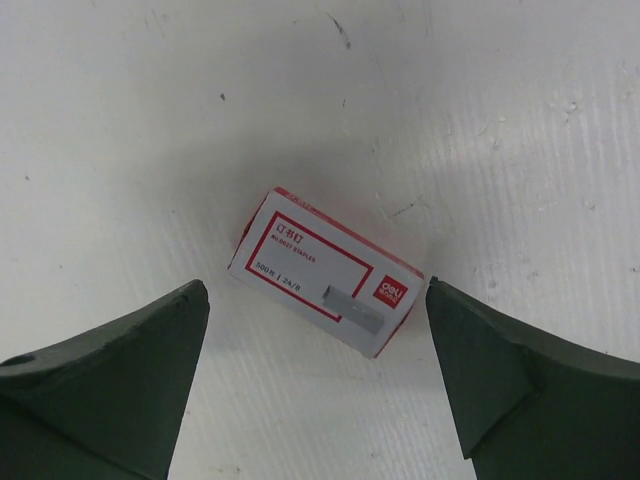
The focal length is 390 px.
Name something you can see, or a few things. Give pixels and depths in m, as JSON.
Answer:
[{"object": "closed red-and-white box", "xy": [325, 273], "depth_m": 0.151}]

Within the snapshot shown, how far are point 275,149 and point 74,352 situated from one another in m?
0.101

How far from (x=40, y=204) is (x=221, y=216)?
8.6 cm

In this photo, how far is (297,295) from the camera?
0.154 meters

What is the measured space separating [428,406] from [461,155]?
0.109 meters

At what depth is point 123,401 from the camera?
0.280ft

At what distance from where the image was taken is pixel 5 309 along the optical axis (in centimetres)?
19.2

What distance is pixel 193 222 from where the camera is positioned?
0.545ft

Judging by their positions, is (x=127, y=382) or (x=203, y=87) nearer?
(x=127, y=382)

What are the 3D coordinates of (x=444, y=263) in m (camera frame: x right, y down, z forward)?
(0.049, 0.008, 0.156)

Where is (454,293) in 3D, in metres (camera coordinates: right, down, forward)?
(0.044, 0.017, 0.128)

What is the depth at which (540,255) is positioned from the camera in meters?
0.150

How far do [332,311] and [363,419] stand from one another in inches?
2.44

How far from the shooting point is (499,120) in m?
0.140

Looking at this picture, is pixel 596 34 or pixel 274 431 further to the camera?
pixel 274 431

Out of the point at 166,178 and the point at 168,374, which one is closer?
the point at 168,374

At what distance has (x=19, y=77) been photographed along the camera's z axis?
161 mm

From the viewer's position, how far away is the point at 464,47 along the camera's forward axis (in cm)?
13.6
